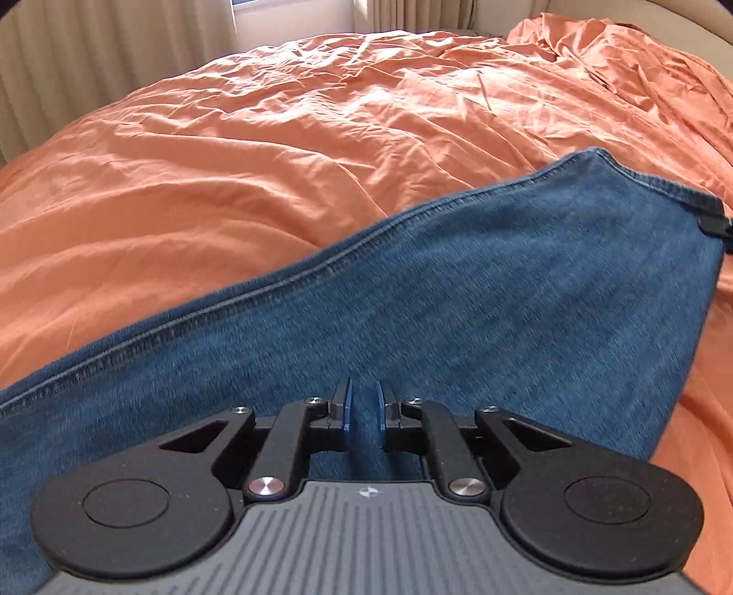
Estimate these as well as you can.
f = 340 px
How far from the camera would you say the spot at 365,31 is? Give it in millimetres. about 1131mm
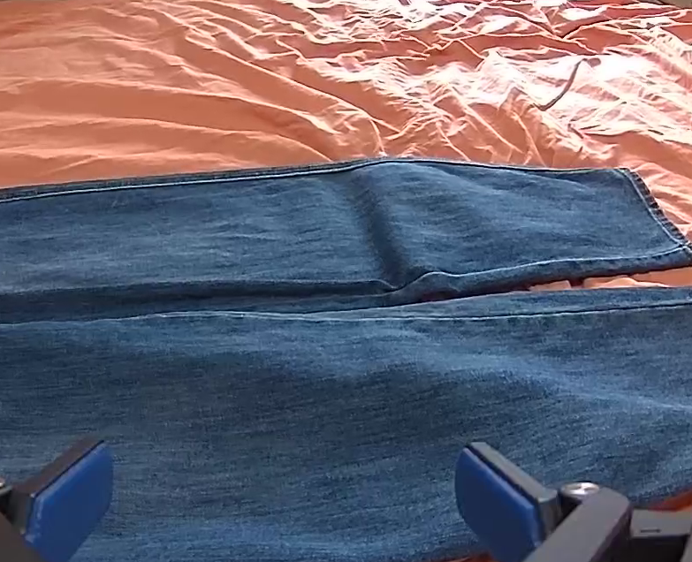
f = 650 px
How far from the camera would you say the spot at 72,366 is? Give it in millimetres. about 400mm
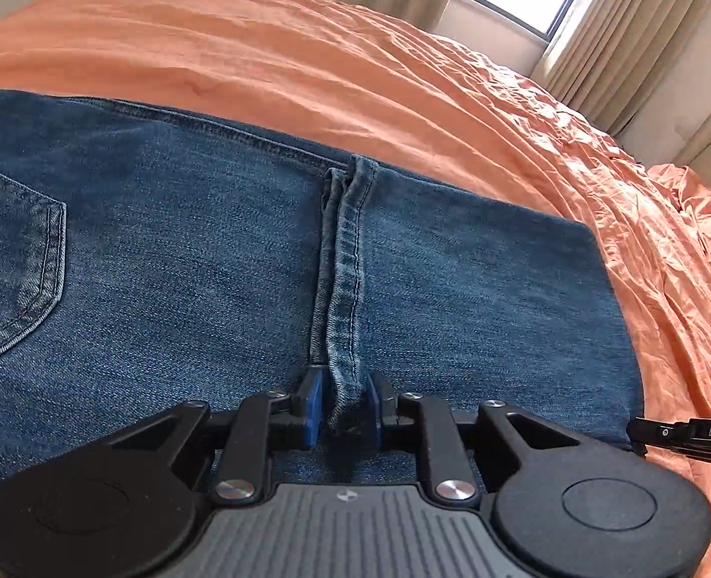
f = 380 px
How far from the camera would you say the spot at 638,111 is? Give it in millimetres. about 1351mm
